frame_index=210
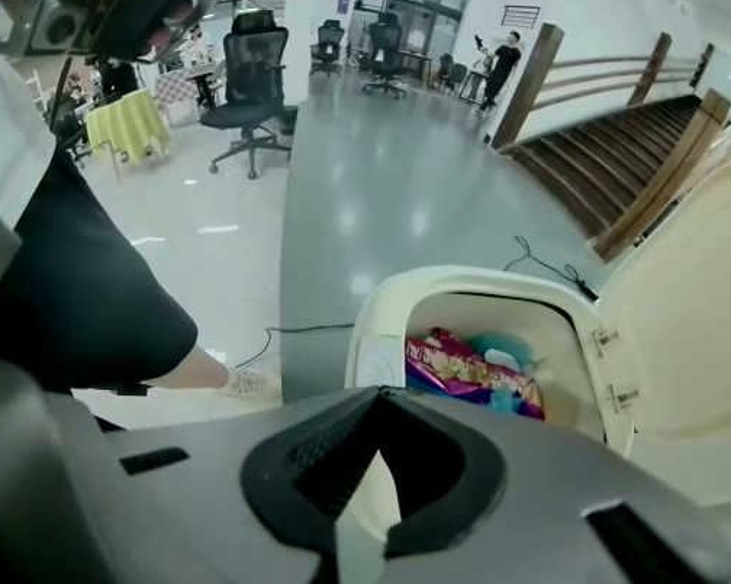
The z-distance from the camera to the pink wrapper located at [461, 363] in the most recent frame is 259 millimeters.
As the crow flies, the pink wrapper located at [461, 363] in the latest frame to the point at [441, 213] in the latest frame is 870 millimeters.
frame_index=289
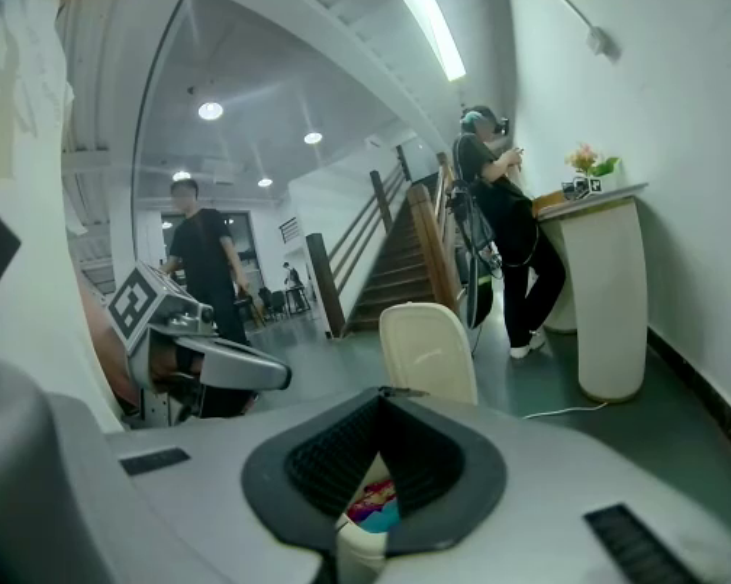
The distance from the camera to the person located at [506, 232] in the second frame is 926 millimeters.
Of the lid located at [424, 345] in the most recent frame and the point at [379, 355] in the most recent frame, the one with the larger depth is the point at [379, 355] in the most recent frame.
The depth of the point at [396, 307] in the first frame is 164 millimeters.
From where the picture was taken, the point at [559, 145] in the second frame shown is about 1163 millimeters away.
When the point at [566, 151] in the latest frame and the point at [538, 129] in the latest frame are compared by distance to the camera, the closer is the point at [566, 151] in the latest frame.
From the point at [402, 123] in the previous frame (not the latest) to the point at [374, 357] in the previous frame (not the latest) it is 2232 millimeters.
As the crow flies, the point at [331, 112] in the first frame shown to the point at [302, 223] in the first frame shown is 1663 millimeters.
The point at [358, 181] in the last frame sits 3924 millimeters from the camera.
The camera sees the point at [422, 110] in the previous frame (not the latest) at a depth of 2139 millimeters.
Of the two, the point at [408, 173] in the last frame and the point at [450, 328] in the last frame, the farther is the point at [408, 173] in the last frame.
